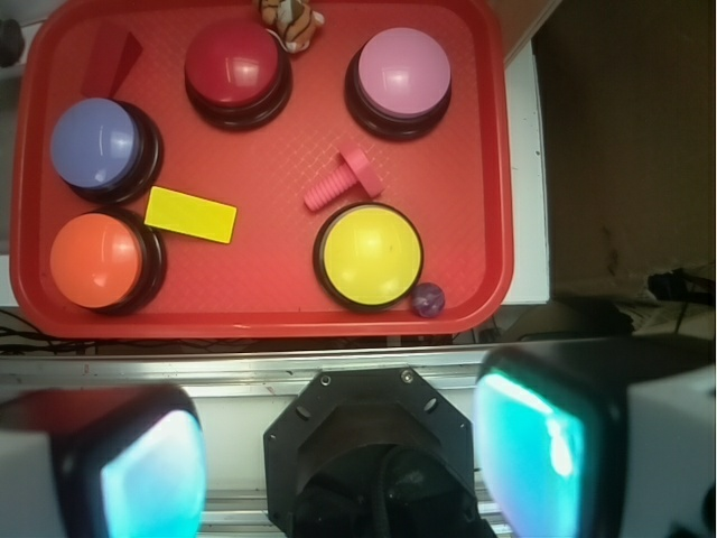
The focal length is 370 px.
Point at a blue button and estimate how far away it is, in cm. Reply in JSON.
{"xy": [99, 144], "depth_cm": 26.0}
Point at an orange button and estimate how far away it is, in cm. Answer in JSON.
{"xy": [99, 258], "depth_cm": 25.8}
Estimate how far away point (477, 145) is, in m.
0.302
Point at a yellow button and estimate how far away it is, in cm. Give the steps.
Pixel: (370, 253)
Edges: (330, 295), (407, 218)
Apparent size = √((407 - 330)² + (295 - 218)²) = 109 px
Actual size ≈ 8.0 cm
Distance = focal length × actual size / apparent size = 370 × 8.0 / 109 = 27.2 cm
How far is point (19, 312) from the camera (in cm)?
29.5
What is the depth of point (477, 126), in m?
0.303
